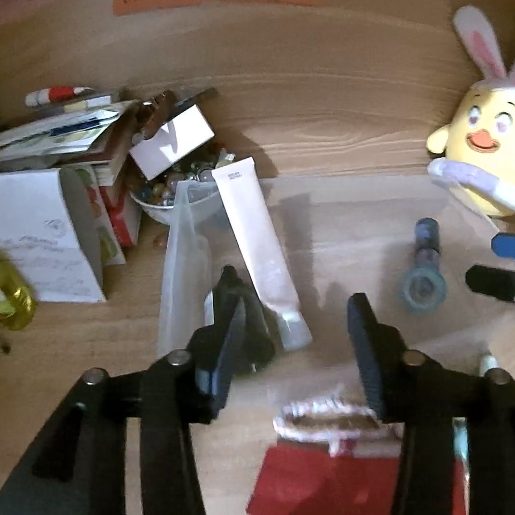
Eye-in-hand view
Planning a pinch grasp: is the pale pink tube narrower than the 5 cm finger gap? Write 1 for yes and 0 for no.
1
